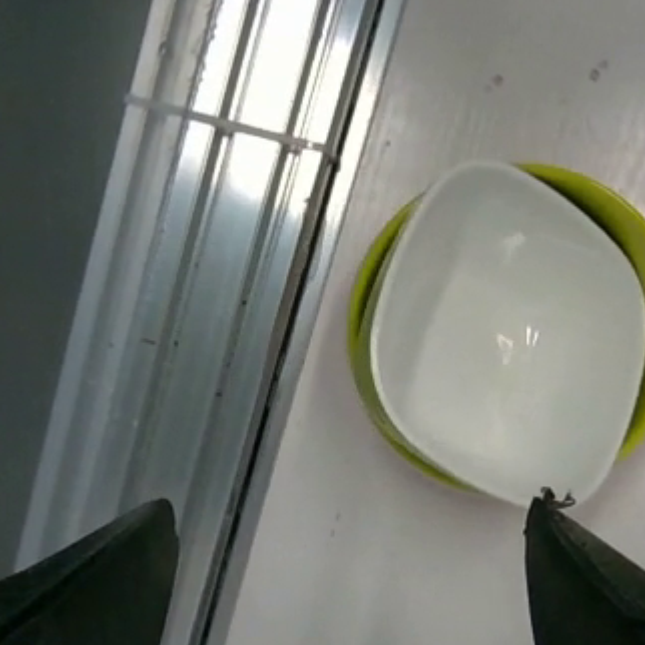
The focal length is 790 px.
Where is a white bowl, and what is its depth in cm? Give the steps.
Pixel: (507, 347)
Edge pixels: (445, 470), (576, 208)
Apparent span = sqrt((576 - 445)^2 + (470 - 208)^2) = 293 px
True span ≈ 10.0 cm
Depth = focal length * true span / apparent span = 790 * 10.0 / 293 = 27.0 cm
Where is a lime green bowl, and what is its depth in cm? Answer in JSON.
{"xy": [591, 197], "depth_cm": 26.4}
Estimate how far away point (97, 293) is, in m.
0.344
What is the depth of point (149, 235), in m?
0.339
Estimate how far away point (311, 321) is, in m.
0.339
